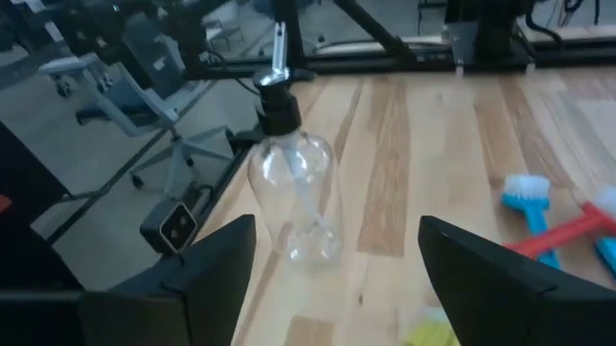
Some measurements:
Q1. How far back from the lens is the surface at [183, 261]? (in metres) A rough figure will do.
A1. 0.07

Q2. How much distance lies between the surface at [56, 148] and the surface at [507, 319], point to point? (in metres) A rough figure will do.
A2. 2.81

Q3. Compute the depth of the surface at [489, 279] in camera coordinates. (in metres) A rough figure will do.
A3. 0.07

